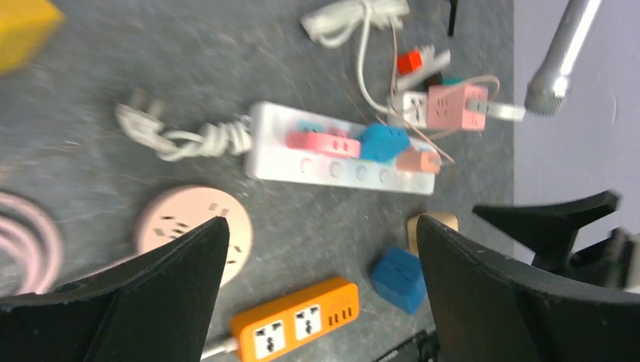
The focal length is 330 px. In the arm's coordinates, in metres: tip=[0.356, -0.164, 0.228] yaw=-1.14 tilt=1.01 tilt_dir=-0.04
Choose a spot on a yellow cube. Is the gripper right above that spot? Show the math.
Yellow cube: at (32, 18)
Spot straight below the gripper: (203, 199)
Gap right in the image ≈ -0.113 m
Gap up in the image ≈ 0.121 m
Image right, in the arm's axes = (cos(yaw), sin(yaw)) = (cos(-1.14), sin(-1.14)) = (0.418, -0.909)
Image up, in the arm's axes = (-sin(yaw), cos(yaw)) = (0.909, 0.418)
Move = gap right × image right + gap up × image up = -0.113 × (0.418, -0.909) + 0.121 × (0.909, 0.418) = (0.063, 0.153) m
New position = tip + move = (0.356, -0.164) + (0.063, 0.153) = (0.419, -0.011) m
Distance to move = √(0.063² + 0.153²) = 0.165 m
Lined up (within 0.02 m)? 0.165 ≥ 0.02, so no
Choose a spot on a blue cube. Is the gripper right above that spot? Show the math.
Blue cube: at (385, 142)
Spot straight below the gripper: (203, 199)
Gap right in the image ≈ 0.191 m
Gap up in the image ≈ 0.057 m
Image right, in the arm's axes = (cos(yaw), sin(yaw)) = (cos(-1.14), sin(-1.14)) = (0.418, -0.909)
Image up, in the arm's axes = (-sin(yaw), cos(yaw)) = (0.909, 0.418)
Move = gap right × image right + gap up × image up = 0.191 × (0.418, -0.909) + 0.057 × (0.909, 0.418) = (0.132, -0.150) m
New position = tip + move = (0.356, -0.164) + (0.132, -0.150) = (0.488, -0.314) m
Distance to move = √(0.132² + (-0.150)²) = 0.200 m
Lined up (within 0.02 m)? 0.200 ≥ 0.02, so no
